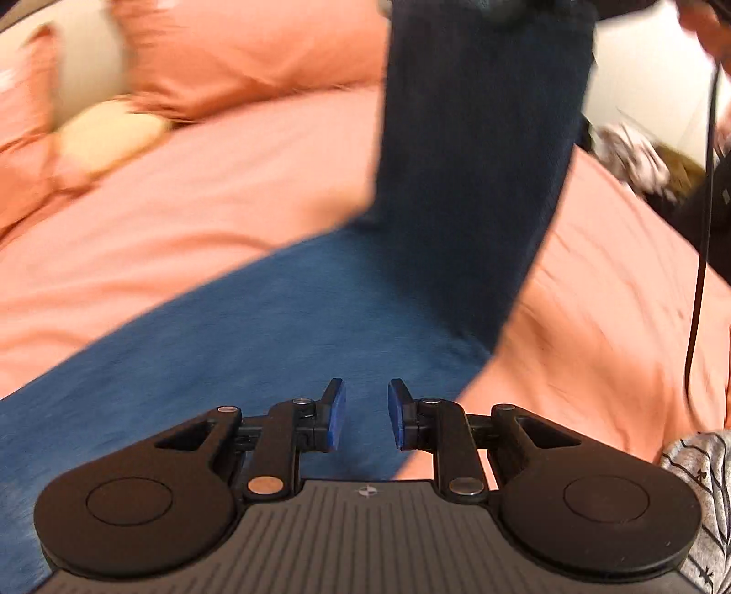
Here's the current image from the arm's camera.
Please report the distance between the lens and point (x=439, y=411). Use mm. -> 96 mm
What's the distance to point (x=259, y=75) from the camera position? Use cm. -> 53.6 cm
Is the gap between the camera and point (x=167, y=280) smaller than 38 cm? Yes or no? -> yes
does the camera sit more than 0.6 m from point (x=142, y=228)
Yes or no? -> no
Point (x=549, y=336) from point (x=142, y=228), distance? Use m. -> 0.451 m
